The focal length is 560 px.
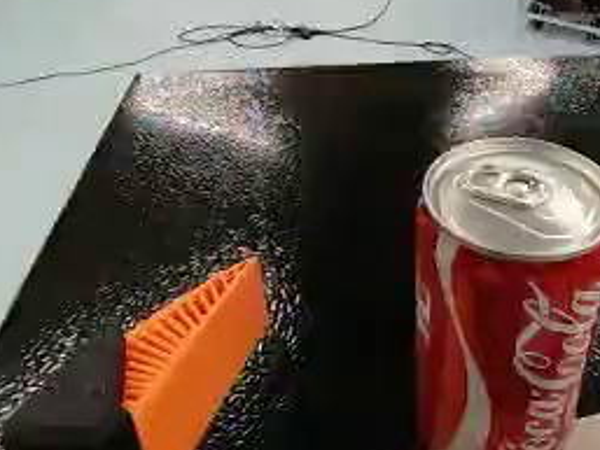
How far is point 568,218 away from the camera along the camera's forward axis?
5.20 inches

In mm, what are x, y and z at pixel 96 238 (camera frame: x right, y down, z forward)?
(-99, 6, 344)

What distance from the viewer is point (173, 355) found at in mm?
152

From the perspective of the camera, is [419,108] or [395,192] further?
[419,108]

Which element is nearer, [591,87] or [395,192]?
[395,192]

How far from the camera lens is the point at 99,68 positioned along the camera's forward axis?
2.398 metres

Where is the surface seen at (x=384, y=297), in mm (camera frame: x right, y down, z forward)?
(40, 35, 276)

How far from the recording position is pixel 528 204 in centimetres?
13.7

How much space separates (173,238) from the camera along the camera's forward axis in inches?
13.22

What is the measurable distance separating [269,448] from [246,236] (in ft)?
0.413

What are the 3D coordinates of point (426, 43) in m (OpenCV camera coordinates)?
(0.554, -0.836, 2.503)

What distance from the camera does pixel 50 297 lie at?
31.2 centimetres

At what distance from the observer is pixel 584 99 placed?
39.7 centimetres

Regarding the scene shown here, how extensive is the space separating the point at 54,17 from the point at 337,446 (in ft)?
9.980

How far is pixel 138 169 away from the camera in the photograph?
0.395 metres

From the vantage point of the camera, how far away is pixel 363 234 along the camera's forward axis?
1.027 ft

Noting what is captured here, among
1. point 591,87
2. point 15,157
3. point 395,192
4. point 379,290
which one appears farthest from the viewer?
point 15,157

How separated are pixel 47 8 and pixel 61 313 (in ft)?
10.040

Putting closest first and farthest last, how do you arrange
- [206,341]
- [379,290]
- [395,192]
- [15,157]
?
[206,341], [379,290], [395,192], [15,157]

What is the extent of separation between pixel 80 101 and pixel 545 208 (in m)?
2.223

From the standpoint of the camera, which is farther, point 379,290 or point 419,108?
point 419,108

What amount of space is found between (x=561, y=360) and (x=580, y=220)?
41 millimetres

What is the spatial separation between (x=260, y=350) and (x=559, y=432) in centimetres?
13.6
